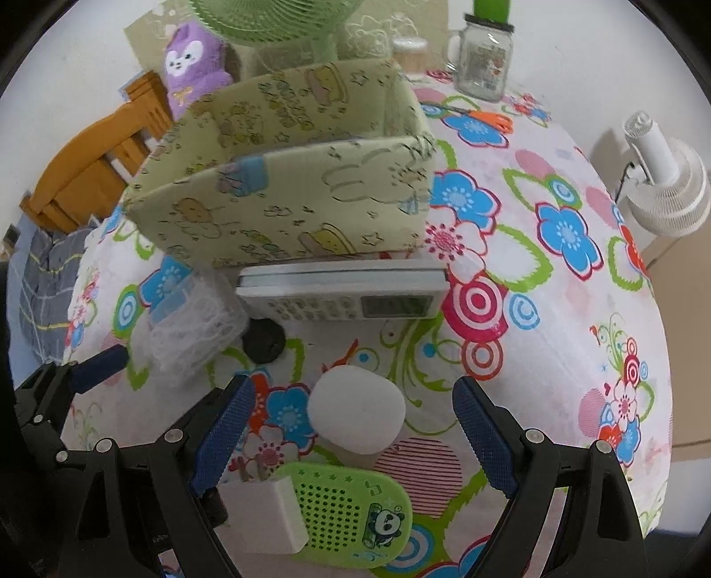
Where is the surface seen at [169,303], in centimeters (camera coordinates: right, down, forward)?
(-14.8, 0.0, 18.5)

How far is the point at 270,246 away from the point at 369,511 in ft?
0.59

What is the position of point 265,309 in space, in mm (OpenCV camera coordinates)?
(-56, 3, 168)

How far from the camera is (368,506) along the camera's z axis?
127 mm

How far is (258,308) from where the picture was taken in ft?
0.55

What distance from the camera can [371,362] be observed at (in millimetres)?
169

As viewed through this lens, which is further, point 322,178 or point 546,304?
point 546,304

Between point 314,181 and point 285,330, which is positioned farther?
point 285,330

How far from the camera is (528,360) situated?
15.5 centimetres

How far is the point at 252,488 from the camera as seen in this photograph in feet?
0.38

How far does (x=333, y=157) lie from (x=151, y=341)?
190 millimetres

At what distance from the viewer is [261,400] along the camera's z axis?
16.6cm

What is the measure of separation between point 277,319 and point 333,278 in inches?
2.36

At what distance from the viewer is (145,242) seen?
24.4 centimetres

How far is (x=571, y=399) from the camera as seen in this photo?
0.14 metres

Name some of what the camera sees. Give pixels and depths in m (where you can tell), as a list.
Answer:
- round table [555,320]: 0.163 m
- white fan [663,178]
- white remote control [342,296]: 0.149 m
- white charger block [263,515]: 0.109 m
- green fan [275,27]

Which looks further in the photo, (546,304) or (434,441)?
(546,304)

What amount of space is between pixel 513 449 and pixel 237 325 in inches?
6.69
